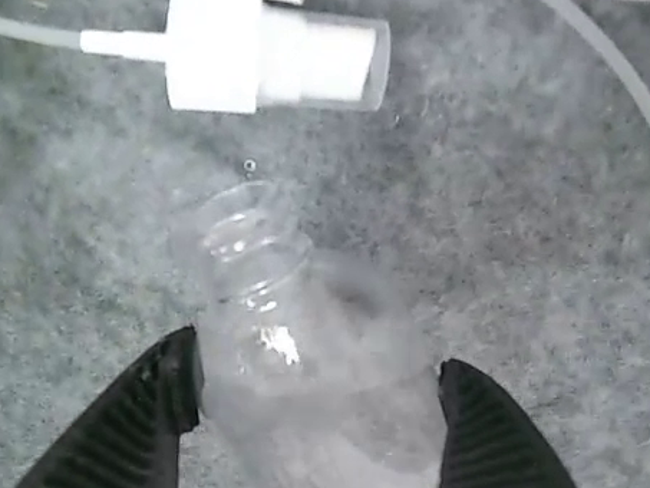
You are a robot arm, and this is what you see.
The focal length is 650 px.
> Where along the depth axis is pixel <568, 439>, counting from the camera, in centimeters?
Roughly 17.6 centimeters.
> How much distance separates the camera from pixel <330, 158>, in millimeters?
150 millimeters.
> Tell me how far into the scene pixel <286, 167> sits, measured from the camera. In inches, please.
Approximately 5.9 inches.
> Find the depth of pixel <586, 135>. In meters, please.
0.150 meters, roughly.
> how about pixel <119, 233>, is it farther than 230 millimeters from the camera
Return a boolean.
false
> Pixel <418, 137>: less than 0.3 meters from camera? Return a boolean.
true
